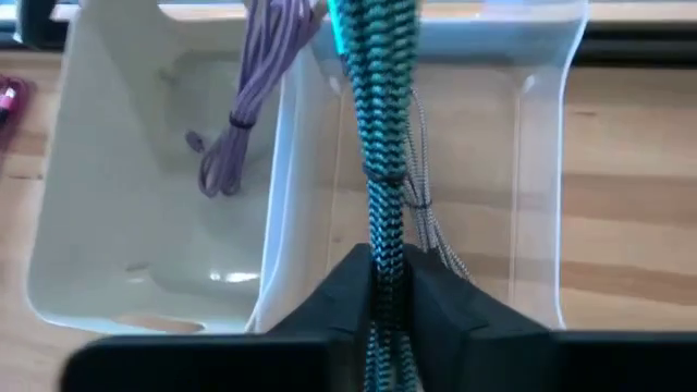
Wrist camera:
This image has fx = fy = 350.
**Is the surface at (124, 148) more than 170 mm from where the picture was taken? (yes/no)**
yes

**Along the viewing direction, how far away is the surface at (133, 290), in millimetres? Reply in plain English.**
I'd estimate 241 mm.

**The surface at (127, 209): less than 300 mm from camera? (yes/no)**
yes

**Quick one: the surface at (450, 41) nearer the lens than the surface at (168, 181)? (yes/no)**
yes

